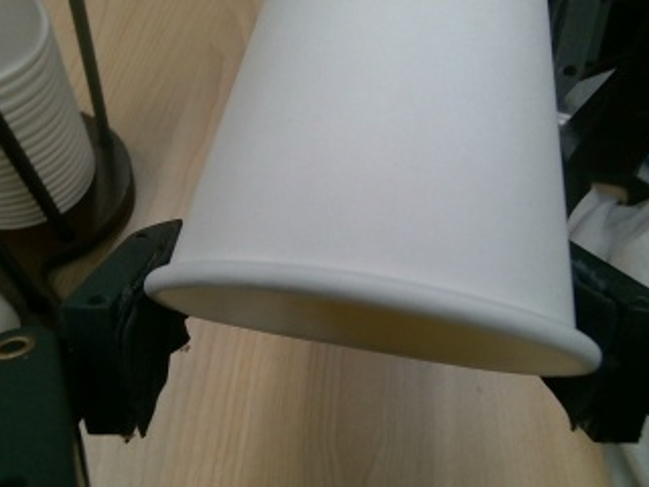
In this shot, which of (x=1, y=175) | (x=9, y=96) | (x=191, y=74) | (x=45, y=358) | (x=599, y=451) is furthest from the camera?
(x=191, y=74)

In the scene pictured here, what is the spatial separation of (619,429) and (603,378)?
0.011 meters

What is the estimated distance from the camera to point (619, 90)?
1.323 ft

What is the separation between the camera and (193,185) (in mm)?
259

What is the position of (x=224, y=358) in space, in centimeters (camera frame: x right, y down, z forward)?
(-4.9, 5.6, 21.1)

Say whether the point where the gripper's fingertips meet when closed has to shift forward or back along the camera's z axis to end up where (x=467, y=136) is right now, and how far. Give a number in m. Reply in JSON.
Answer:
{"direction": "back", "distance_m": 0.051}

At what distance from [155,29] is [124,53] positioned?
36mm

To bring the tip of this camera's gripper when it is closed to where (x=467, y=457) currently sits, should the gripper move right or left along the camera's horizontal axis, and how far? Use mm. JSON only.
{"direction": "right", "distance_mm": 65}

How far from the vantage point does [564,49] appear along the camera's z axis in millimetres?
118

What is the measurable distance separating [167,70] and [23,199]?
154 mm

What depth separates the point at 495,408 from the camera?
0.229m

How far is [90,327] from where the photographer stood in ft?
0.213

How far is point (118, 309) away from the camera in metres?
0.068

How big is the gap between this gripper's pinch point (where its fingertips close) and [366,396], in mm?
125

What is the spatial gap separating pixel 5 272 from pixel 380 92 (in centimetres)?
16.8

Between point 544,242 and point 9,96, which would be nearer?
point 544,242

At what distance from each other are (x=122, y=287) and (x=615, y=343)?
0.079 m

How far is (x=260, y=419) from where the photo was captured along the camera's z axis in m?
0.201

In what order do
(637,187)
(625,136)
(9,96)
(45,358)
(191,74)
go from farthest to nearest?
(625,136) > (637,187) > (191,74) > (9,96) > (45,358)

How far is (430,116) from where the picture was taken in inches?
2.45

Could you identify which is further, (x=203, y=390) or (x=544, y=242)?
(x=203, y=390)

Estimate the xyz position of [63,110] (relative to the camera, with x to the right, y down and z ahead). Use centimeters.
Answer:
(-11.7, -6.0, 19.0)

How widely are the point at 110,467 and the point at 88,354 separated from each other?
14.5 cm

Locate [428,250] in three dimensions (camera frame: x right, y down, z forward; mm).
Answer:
(12, 1, 53)

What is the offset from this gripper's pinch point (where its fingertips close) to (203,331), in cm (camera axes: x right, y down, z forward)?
(-6.2, 3.6, 10.2)

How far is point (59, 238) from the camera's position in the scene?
0.208 m

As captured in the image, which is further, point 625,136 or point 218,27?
point 625,136
